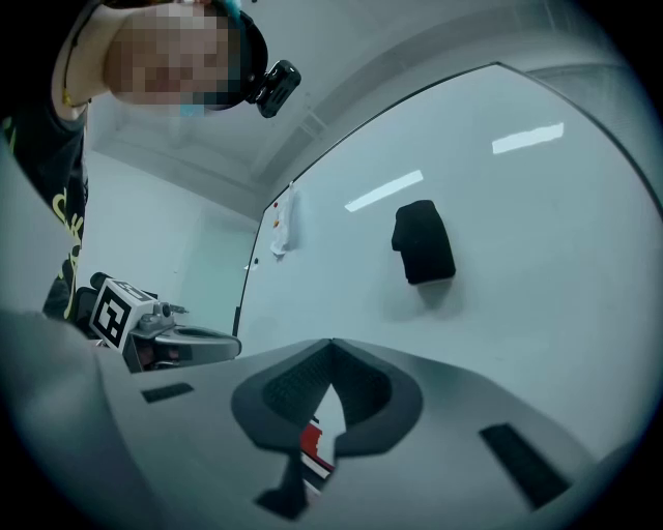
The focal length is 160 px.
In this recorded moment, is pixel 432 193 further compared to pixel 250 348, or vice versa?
pixel 250 348

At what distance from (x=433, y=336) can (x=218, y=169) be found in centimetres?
281.6

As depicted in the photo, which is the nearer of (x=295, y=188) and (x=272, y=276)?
(x=272, y=276)

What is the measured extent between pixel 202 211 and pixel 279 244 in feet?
6.125

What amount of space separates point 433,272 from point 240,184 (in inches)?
104.47

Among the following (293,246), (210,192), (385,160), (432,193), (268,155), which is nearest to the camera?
(432,193)

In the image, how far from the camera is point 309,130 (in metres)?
1.609

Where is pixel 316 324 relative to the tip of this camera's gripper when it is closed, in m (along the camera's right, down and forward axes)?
(-0.023, 0.074, 0.190)

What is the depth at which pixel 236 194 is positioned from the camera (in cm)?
196.8

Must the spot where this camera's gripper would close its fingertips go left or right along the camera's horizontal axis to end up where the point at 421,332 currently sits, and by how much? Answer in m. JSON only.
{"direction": "right", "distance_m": 0.118}

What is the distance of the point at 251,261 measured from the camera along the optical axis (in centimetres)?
72.0

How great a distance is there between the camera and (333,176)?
0.427 m

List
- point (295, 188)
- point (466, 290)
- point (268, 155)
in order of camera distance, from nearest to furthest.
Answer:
point (466, 290) < point (295, 188) < point (268, 155)

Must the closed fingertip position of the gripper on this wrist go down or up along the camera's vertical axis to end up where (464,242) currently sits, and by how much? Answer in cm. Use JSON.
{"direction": "up", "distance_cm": 7.6}

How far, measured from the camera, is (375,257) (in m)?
0.251

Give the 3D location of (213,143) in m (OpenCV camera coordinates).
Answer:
(-1.810, -1.813, 1.707)

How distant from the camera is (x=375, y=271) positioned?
0.797 feet

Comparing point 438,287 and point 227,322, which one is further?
point 227,322

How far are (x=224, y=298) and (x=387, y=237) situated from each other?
1.937 m

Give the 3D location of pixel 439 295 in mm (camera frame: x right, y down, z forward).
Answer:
(133, 43, 167)

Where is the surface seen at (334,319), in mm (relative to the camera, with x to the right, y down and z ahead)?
(4, 106, 271)

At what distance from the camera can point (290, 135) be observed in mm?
1673

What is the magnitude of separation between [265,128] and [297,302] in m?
2.394

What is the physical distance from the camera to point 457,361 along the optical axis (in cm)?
12.7

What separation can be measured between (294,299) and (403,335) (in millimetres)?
267

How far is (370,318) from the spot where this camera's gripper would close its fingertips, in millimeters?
138

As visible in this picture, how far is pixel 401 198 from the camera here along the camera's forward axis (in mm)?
247
